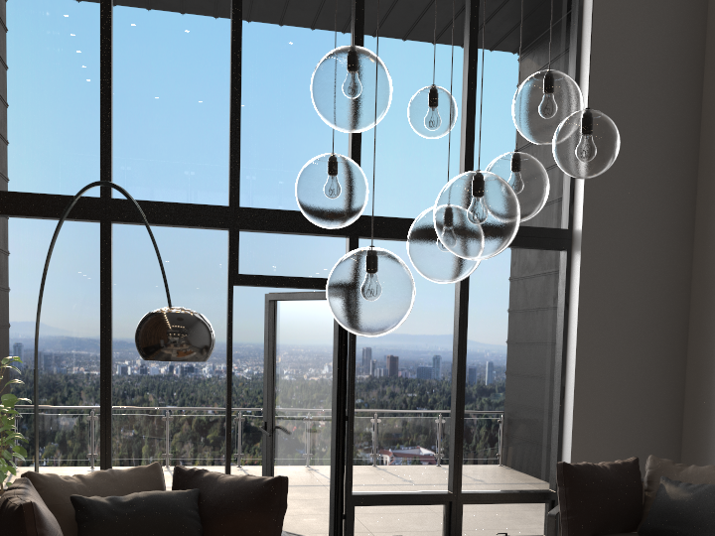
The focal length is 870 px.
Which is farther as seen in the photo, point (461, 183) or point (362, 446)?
point (362, 446)

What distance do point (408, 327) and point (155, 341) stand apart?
3.35 metres

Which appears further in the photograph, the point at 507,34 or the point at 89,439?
the point at 507,34

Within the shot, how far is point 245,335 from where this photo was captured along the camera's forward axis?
23.4 metres

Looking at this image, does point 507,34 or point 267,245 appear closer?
point 267,245

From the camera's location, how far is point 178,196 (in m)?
6.33

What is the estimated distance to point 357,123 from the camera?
8.60ft

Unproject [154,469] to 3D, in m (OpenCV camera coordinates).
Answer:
(-1.13, 1.11, 4.75)

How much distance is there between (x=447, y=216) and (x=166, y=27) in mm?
4581

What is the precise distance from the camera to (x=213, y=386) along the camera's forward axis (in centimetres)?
626

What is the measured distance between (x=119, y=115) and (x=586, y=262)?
11.5 feet

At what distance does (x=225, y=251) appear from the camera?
636 centimetres

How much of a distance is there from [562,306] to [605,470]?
1702mm

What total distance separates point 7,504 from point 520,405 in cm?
410

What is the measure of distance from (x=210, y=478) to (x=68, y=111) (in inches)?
115

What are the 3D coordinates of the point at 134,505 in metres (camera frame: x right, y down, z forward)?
(-1.13, 1.19, 4.31)

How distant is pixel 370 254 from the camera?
229 centimetres

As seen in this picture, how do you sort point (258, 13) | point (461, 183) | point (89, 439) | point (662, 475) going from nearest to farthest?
point (461, 183) < point (662, 475) < point (89, 439) < point (258, 13)

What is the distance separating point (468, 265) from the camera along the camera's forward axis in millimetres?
2635

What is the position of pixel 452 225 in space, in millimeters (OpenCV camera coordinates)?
(252, -109, 2347)

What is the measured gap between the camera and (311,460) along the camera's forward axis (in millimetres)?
6601

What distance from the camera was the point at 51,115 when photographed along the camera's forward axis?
6.20 metres

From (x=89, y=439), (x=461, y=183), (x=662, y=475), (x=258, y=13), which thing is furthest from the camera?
(x=258, y=13)
